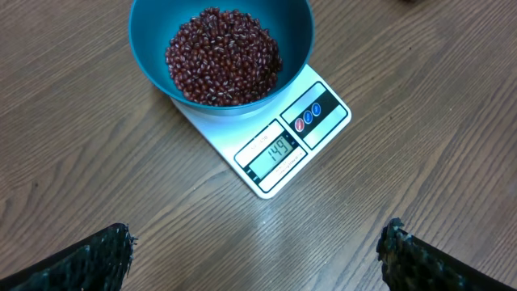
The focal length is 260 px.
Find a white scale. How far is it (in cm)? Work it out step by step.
Pixel: (268, 141)
Edge pixels: (219, 152), (311, 67)
Span in pixels = sqrt((311 - 219)^2 + (152 - 67)^2) = 125 px
Actual span ≈ 15.1 cm
Distance from the camera = focal length * actual span / span in pixels = 260 * 15.1 / 125 = 31.4 cm
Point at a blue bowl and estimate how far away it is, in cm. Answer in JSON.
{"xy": [158, 15], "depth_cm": 26.5}
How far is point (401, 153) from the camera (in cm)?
32.5
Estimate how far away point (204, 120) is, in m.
0.293
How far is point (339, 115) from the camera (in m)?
0.314
